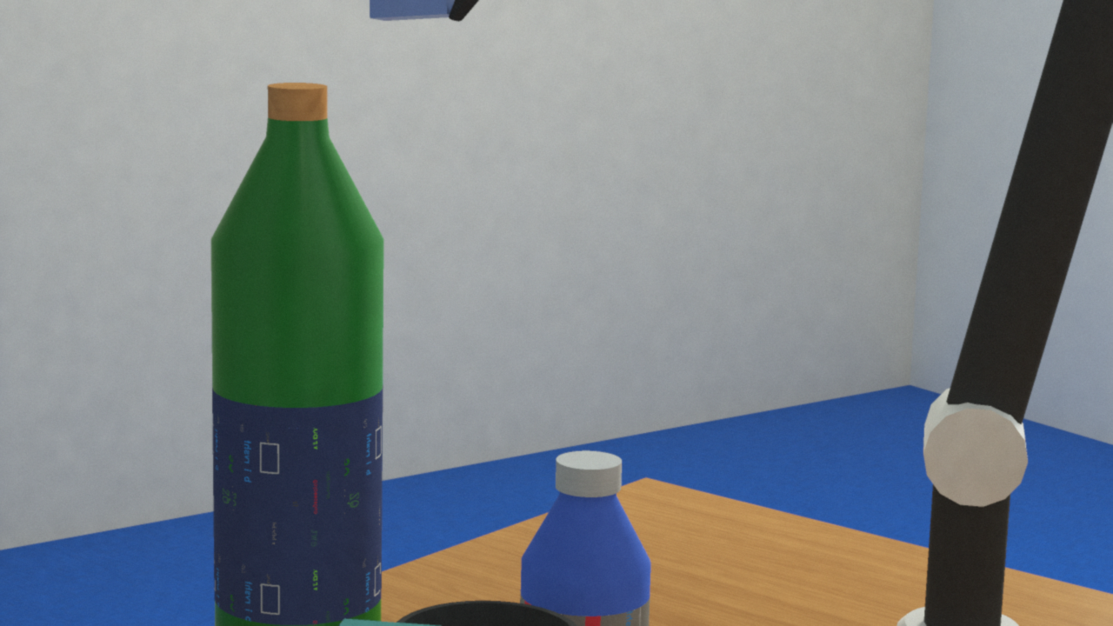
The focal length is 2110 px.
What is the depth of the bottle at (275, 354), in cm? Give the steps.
Physical size ≈ 8.6 cm
Edge pixels: (212, 354), (383, 354)
Size in pixels = 383 - 212 = 171 px
Distance = focal length · physical size / size in pixels = 2110 · 8.6 / 171 = 106.1 cm
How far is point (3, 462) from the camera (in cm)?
399.3
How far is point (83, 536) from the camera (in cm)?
411.1
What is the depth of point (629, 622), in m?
0.956
